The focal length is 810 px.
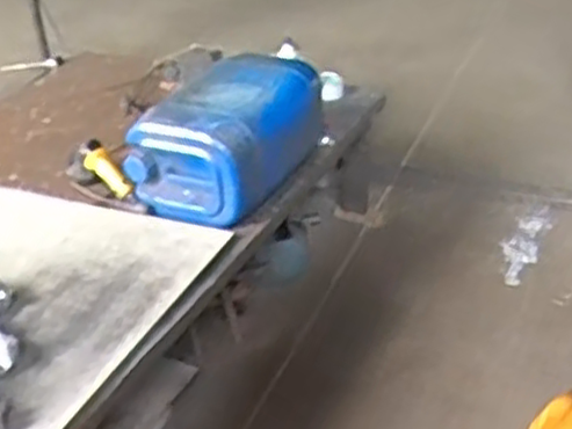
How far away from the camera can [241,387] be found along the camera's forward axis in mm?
2000

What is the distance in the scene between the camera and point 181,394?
6.040 ft

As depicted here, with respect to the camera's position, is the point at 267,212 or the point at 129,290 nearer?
the point at 129,290

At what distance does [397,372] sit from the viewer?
2.061 metres

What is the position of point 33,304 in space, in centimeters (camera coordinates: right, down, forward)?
(-48.0, 17.1, 154.0)

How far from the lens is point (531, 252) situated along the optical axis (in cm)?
244.4

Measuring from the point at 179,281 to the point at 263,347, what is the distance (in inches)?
24.27

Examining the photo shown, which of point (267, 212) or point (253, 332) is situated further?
point (253, 332)

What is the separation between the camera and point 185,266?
1.602 m

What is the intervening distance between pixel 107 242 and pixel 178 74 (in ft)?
2.851

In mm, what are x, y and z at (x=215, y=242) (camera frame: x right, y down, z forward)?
(-145, 58, 1668)

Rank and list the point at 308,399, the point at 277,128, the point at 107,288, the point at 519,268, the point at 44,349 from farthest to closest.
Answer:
the point at 519,268 → the point at 308,399 → the point at 277,128 → the point at 107,288 → the point at 44,349

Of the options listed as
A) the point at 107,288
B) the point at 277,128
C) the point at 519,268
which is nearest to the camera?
the point at 107,288

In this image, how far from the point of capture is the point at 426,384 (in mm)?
1946

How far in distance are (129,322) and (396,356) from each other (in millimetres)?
895

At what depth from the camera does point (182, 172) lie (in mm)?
1729

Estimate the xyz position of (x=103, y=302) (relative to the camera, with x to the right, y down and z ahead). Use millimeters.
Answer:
(-350, 168, 1558)

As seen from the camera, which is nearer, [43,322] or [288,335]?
[43,322]

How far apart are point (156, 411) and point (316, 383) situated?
1.637 ft

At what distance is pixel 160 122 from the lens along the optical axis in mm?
1672

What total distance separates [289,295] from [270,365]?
21.8 cm

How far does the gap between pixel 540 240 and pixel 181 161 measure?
1.269 meters

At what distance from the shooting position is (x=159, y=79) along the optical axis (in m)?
2.464
